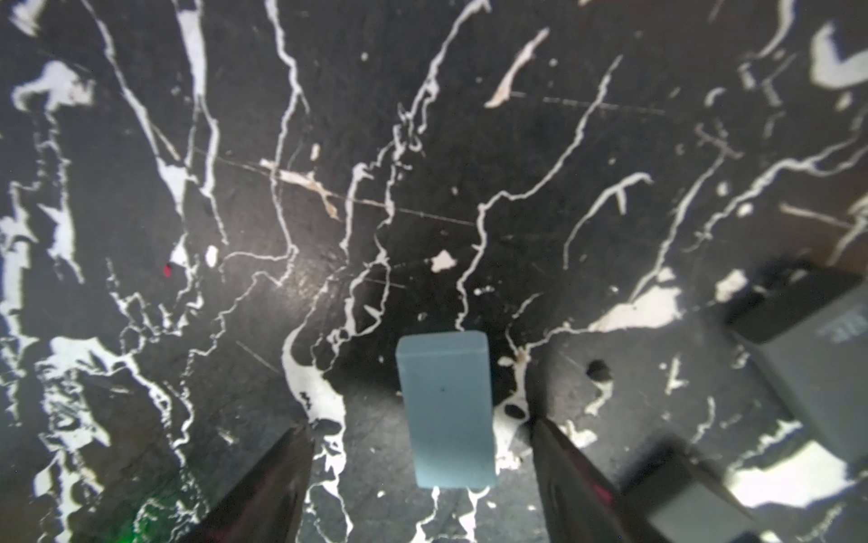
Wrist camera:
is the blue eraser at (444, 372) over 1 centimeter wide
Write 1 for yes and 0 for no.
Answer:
1
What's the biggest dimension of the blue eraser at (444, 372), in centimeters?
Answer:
Approx. 4.5 centimeters
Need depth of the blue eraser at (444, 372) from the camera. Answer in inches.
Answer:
Approx. 3.2 inches
